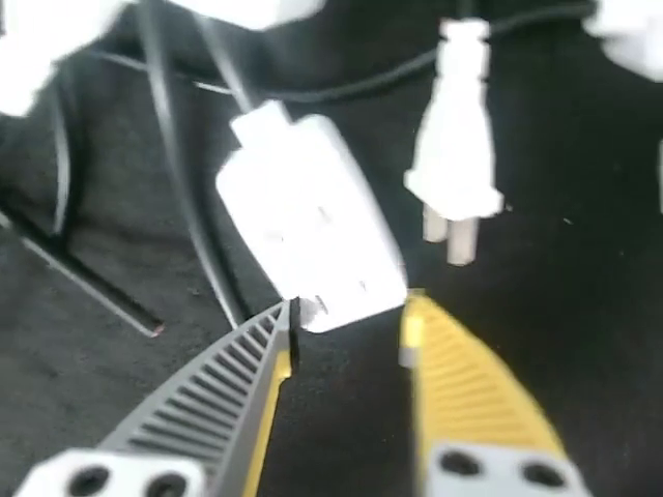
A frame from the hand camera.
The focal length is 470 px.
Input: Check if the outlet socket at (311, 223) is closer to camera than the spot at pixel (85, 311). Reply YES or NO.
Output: YES
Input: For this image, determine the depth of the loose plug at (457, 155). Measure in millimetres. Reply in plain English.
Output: Relative to the camera, the loose plug at (457, 155) sits at a depth of 103 mm.
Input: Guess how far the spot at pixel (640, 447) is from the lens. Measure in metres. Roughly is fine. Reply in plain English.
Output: The distance from the camera to the spot at pixel (640, 447) is 0.17 m.
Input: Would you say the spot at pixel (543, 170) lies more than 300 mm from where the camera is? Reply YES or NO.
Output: NO
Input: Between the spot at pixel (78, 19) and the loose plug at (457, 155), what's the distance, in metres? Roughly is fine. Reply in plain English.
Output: The direct distance between the spot at pixel (78, 19) and the loose plug at (457, 155) works out to 0.08 m.
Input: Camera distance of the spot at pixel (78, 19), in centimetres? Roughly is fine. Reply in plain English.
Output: The z-distance from the camera to the spot at pixel (78, 19) is 9 cm.
